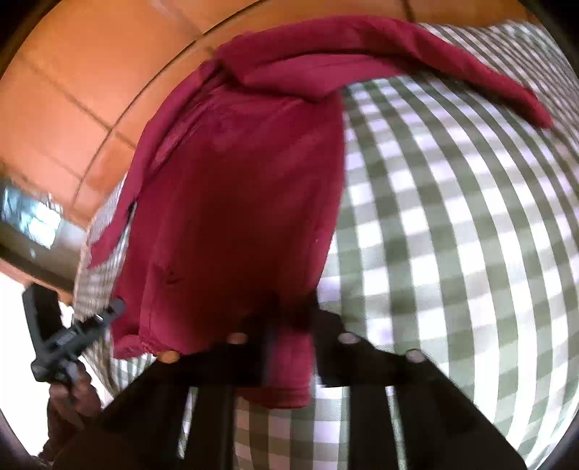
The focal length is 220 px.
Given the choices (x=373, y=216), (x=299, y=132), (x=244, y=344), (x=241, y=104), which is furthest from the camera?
(x=241, y=104)

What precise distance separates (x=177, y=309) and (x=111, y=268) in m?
0.318

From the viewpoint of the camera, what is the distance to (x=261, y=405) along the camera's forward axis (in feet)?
0.343

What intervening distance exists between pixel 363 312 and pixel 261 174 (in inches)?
4.79

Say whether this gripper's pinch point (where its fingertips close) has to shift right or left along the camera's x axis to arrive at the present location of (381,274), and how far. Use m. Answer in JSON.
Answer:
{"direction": "right", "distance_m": 0.050}

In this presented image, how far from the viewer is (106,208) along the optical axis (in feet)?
1.651

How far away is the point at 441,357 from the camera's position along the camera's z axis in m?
0.081

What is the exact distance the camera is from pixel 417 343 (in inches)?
3.54

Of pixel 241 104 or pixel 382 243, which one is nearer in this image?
pixel 382 243

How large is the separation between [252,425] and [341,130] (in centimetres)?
22.4

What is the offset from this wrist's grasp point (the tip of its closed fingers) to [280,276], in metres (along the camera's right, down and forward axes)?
(-0.006, -0.017, 0.001)

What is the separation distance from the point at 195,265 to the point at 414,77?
276mm

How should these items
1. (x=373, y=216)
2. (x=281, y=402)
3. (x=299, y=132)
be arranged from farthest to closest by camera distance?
(x=299, y=132) → (x=373, y=216) → (x=281, y=402)

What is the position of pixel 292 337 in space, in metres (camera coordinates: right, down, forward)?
(0.002, 0.051, 0.113)

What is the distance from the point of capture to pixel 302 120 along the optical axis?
174mm

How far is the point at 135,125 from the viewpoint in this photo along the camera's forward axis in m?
0.445

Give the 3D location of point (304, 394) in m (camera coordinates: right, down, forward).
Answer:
(0.009, 0.082, 0.100)

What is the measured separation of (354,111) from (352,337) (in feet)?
0.594

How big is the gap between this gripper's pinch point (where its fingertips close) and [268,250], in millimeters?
37

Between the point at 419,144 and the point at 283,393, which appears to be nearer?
the point at 283,393

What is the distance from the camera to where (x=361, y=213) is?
0.429ft

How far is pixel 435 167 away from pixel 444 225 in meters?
0.042

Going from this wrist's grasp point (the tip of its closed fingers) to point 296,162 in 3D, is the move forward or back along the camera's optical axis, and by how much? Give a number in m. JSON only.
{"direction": "forward", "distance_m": 0.029}

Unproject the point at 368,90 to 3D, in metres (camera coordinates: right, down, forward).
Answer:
(0.079, -0.152, 0.171)

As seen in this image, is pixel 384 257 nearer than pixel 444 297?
No

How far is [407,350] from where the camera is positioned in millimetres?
91

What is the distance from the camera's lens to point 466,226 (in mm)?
96
